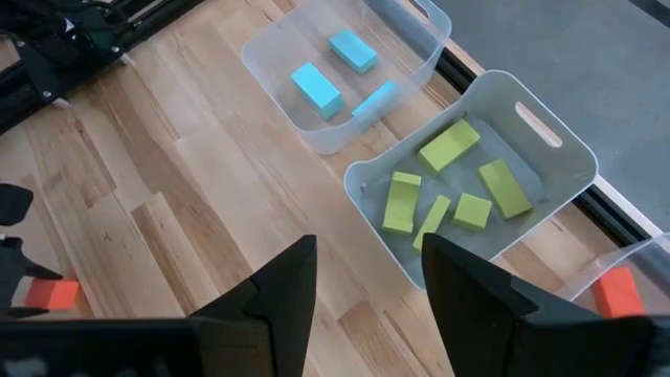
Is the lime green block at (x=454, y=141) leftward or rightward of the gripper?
Right!
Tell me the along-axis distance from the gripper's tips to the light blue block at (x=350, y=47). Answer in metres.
0.363 metres in the pointing direction.
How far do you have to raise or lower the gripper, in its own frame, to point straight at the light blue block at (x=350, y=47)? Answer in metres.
Go 0.073 metres up.
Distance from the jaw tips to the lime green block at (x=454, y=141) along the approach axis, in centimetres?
The lime green block at (x=454, y=141): 26.6 centimetres.
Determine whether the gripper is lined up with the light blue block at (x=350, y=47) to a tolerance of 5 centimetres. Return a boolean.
False
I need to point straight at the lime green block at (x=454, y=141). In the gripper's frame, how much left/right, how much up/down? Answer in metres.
It's 0.111 metres right and 0.025 metres down.
